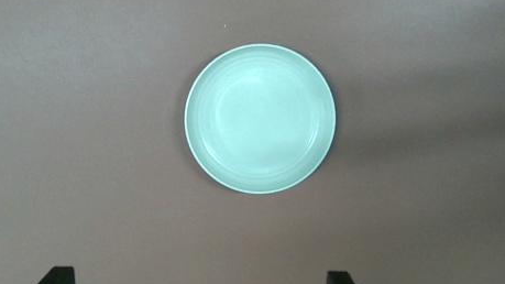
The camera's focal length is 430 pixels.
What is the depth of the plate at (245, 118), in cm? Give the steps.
Actual size ≈ 18.4 cm
Edge pixels: (185, 118), (335, 118)
Size in pixels = 335 - 185 = 150 px
Distance from the camera = focal length · actual size / size in pixels = 430 · 18.4 / 150 = 52.7 cm
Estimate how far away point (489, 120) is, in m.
0.530
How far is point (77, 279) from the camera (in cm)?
60.7
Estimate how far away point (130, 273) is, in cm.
57.5
